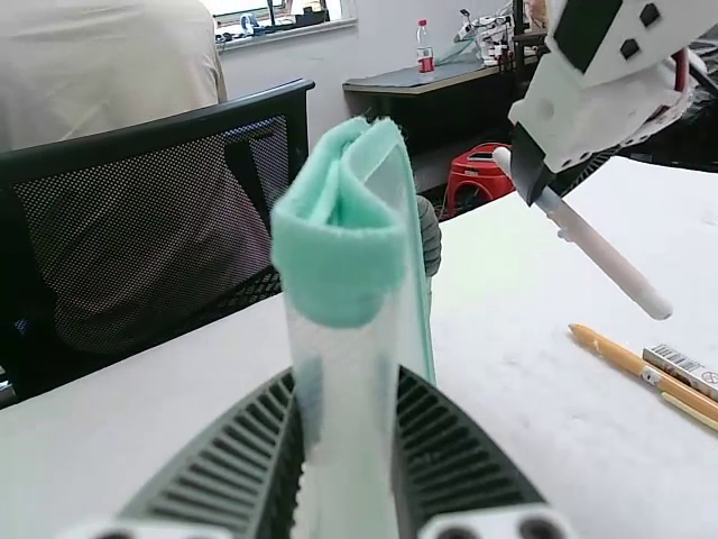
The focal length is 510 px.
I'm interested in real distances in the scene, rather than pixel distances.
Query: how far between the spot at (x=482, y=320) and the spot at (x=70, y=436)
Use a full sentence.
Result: The spot at (x=482, y=320) and the spot at (x=70, y=436) are 13.4 inches apart.
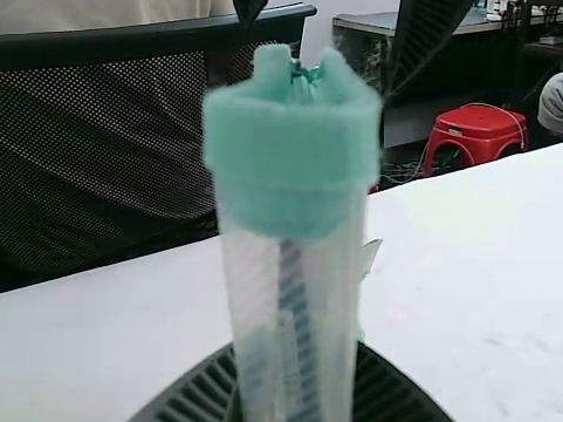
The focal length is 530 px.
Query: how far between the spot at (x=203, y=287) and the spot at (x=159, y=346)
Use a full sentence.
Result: The spot at (x=203, y=287) and the spot at (x=159, y=346) are 2.5 inches apart.
